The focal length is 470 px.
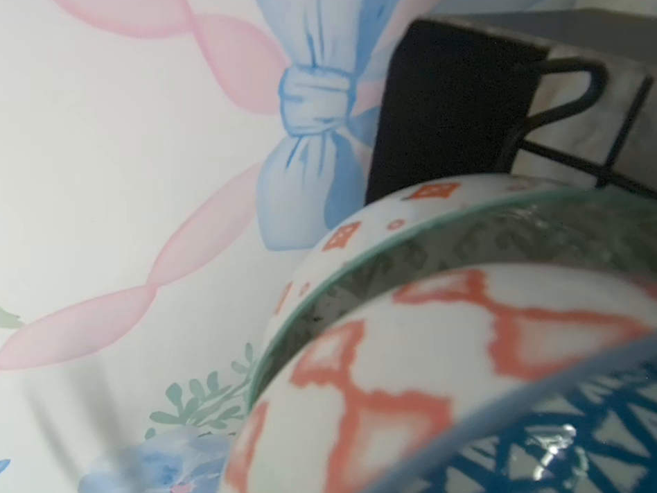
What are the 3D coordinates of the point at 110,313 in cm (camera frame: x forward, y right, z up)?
(21.3, -10.8, -3.1)

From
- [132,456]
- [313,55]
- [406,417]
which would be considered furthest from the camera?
[132,456]

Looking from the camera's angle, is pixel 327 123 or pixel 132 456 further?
pixel 132 456

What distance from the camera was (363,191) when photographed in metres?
0.221

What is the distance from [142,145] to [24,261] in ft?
0.240

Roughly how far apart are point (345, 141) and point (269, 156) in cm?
3.2

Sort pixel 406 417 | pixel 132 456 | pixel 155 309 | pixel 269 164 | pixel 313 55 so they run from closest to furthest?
pixel 406 417 → pixel 313 55 → pixel 269 164 → pixel 155 309 → pixel 132 456

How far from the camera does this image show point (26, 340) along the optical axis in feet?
0.670

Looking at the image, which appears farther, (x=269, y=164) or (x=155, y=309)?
(x=155, y=309)

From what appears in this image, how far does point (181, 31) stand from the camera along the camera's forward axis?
149 millimetres

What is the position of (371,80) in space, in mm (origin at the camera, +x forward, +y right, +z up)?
(188, 14, 59)

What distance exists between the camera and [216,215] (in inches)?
7.88

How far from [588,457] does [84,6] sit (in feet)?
0.589

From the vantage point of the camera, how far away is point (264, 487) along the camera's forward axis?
63 mm

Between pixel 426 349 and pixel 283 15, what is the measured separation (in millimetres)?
130

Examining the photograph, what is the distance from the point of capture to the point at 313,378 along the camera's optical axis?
0.071m

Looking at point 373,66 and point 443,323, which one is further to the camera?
point 373,66

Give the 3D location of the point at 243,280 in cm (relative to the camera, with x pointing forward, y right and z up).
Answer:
(23.0, -4.4, -1.6)

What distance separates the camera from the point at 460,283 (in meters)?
0.075

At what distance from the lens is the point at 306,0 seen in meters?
0.160

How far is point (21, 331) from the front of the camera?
0.199 meters

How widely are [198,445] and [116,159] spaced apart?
22.3 cm

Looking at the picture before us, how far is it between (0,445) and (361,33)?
0.289 m
